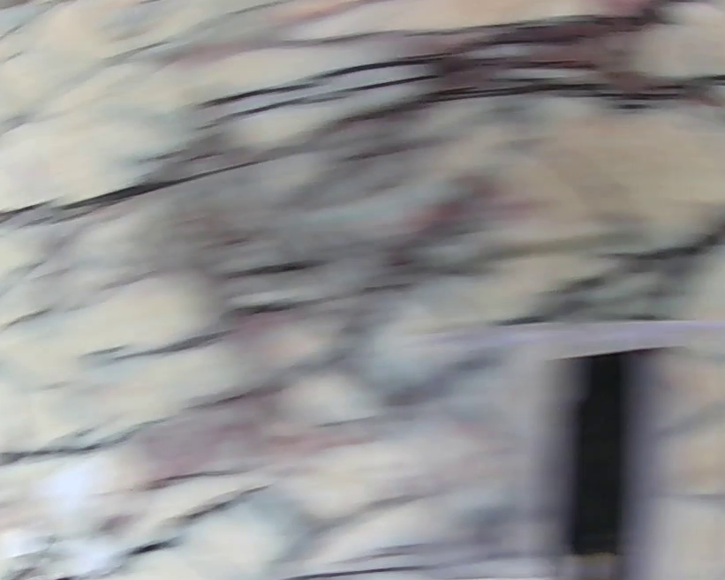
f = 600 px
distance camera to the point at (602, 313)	24.6 centimetres.
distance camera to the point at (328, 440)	24.9 centimetres.
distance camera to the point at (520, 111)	26.8 centimetres.
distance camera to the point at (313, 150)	27.5 centimetres.
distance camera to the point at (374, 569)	23.6 centimetres.
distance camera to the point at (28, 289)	28.1 centimetres.
